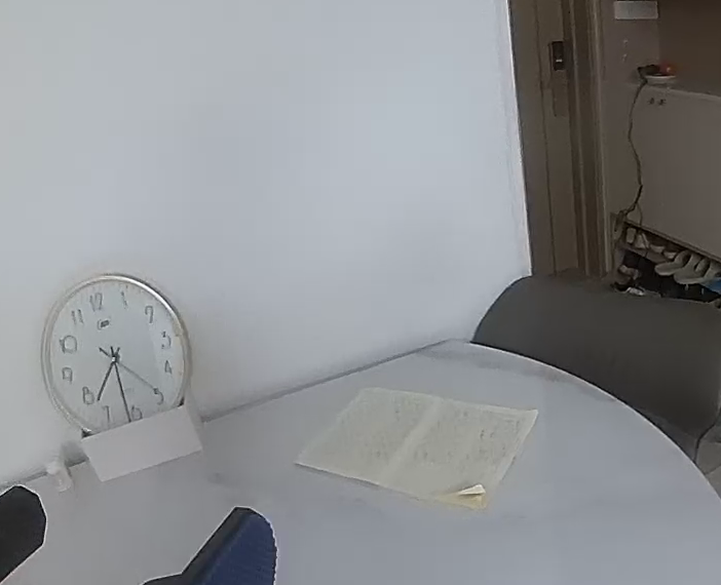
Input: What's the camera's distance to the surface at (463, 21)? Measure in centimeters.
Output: Its depth is about 96.6 cm.
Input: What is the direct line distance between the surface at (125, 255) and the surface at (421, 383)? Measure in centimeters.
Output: Roughly 51.8 cm.
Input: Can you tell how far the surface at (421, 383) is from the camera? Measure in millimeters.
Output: I'd estimate 1020 mm.
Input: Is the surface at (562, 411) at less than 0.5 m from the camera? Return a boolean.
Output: false
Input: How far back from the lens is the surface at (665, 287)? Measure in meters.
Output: Depth: 2.570 m.
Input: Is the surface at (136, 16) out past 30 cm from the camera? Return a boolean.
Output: true
